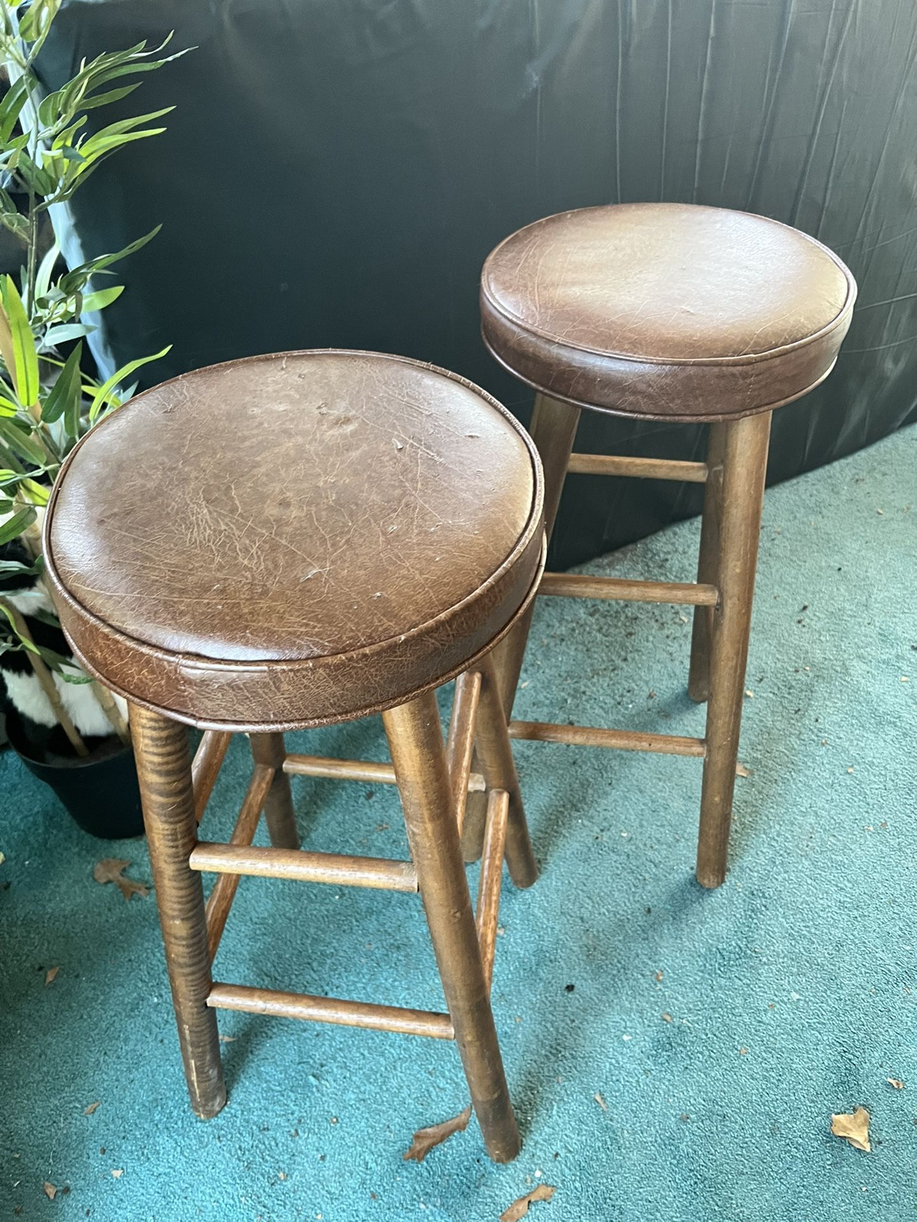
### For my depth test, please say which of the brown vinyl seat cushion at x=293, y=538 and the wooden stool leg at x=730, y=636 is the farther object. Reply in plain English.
When the brown vinyl seat cushion at x=293, y=538 and the wooden stool leg at x=730, y=636 are compared by camera distance, the farther is the wooden stool leg.

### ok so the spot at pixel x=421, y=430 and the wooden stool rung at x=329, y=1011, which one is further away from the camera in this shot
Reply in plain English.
Given the spot at pixel x=421, y=430 and the wooden stool rung at x=329, y=1011, the farther one from the lens is the wooden stool rung at x=329, y=1011.

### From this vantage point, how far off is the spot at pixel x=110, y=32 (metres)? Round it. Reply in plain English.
In this image, the depth of the spot at pixel x=110, y=32 is roughly 1.2 meters.

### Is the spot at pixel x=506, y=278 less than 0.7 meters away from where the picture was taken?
nope

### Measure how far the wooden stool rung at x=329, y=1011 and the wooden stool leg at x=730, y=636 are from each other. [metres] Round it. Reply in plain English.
The distance separating the wooden stool rung at x=329, y=1011 and the wooden stool leg at x=730, y=636 is roughly 0.5 meters.

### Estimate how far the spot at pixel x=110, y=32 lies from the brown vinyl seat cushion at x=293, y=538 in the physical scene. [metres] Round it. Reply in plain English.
The 3D distance between the brown vinyl seat cushion at x=293, y=538 and the spot at pixel x=110, y=32 comes to 0.6 meters.

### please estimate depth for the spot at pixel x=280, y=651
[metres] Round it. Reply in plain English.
The spot at pixel x=280, y=651 is at a depth of 0.9 meters.

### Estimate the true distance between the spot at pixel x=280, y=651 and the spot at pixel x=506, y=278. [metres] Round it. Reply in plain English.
The estimated distance from the spot at pixel x=506, y=278 to the spot at pixel x=280, y=651 is 0.5 meters.

